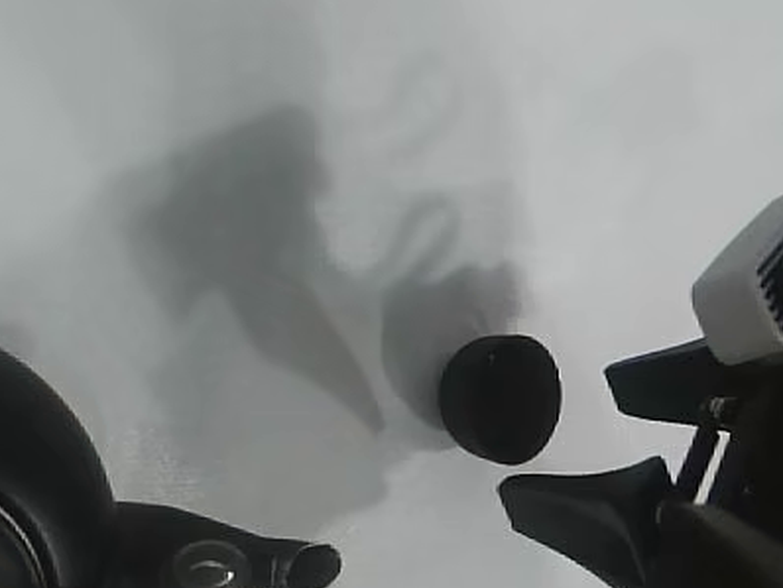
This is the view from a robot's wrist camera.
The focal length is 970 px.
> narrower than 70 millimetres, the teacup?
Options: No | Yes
Yes
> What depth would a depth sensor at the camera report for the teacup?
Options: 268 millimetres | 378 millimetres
378 millimetres
